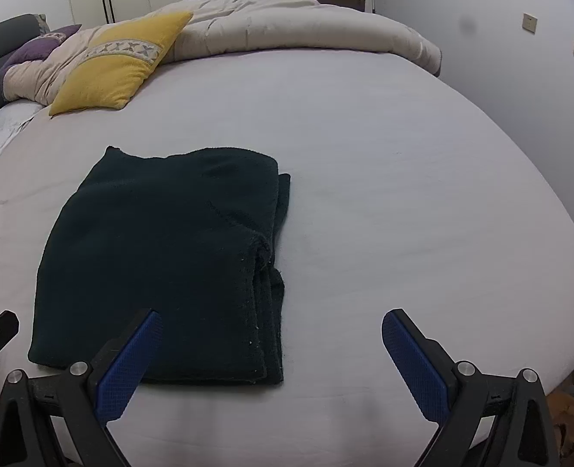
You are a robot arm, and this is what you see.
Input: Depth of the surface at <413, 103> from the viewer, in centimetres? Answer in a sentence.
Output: From where the picture was taken, the surface at <413, 103> is about 44.5cm away.
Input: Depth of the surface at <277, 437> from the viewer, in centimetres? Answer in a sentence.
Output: From where the picture was taken, the surface at <277, 437> is about 14.1cm away.
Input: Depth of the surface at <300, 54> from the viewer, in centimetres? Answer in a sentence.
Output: From where the picture was taken, the surface at <300, 54> is about 66.5cm away.
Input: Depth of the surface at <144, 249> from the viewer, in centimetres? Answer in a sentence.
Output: From where the picture was taken, the surface at <144, 249> is about 19.5cm away.
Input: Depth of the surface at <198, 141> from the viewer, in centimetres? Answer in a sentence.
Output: From where the picture was taken, the surface at <198, 141> is about 36.9cm away.
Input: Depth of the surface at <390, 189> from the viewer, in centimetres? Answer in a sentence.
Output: From where the picture was taken, the surface at <390, 189> is about 29.3cm away.
